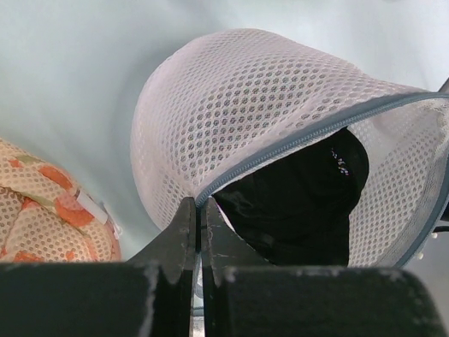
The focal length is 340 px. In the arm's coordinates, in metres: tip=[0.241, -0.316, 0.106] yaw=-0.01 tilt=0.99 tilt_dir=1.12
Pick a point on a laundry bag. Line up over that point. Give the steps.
Laundry bag: at (243, 98)
Spot straight below the gripper: (123, 188)
Gap right in the image ≈ 0.011 m
Gap up in the image ≈ 0.046 m
Image right, in the arm's axes = (cos(yaw), sin(yaw)) = (cos(-0.01), sin(-0.01)) = (1.000, -0.010)
Image up, in the arm's axes = (-sin(yaw), cos(yaw)) = (0.010, 1.000)
Move = gap right × image right + gap up × image up = 0.011 × (1.000, -0.010) + 0.046 × (0.010, 1.000) = (0.011, 0.046) m
Target = tip + move = (0.241, -0.316) + (0.011, 0.046) = (0.252, -0.270) m
Length of the move = √(0.011² + 0.046²) = 0.047 m
Already lined up (within 0.02 m)? 0.047 ≥ 0.02, so no
